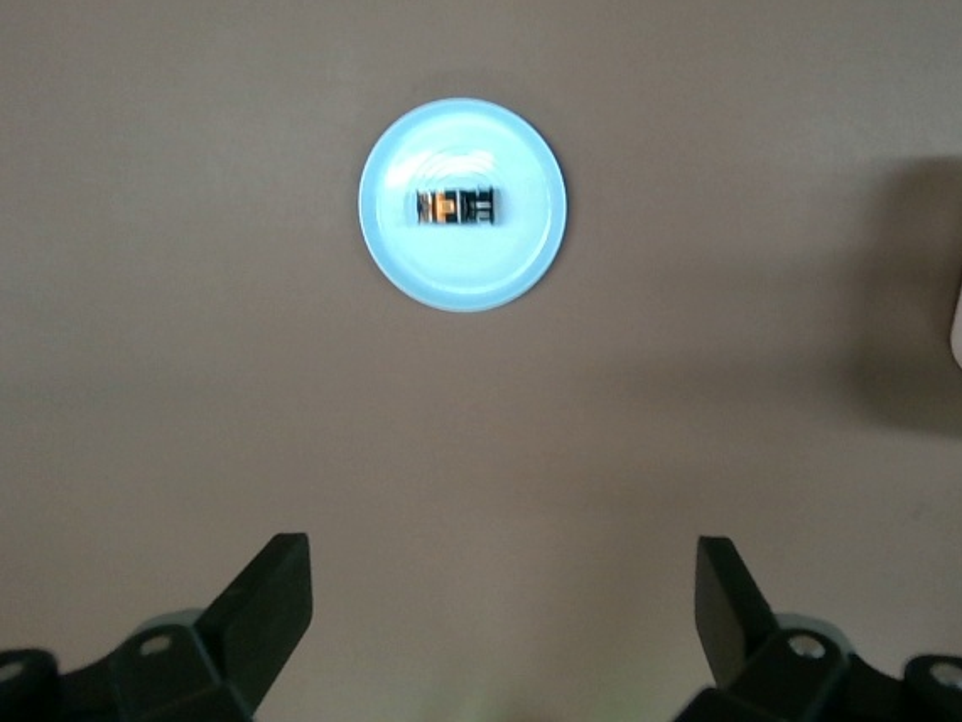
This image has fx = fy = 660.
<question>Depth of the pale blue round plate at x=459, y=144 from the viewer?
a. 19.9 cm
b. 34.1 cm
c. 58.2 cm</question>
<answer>c</answer>
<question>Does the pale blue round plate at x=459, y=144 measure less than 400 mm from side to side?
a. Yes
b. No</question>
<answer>a</answer>
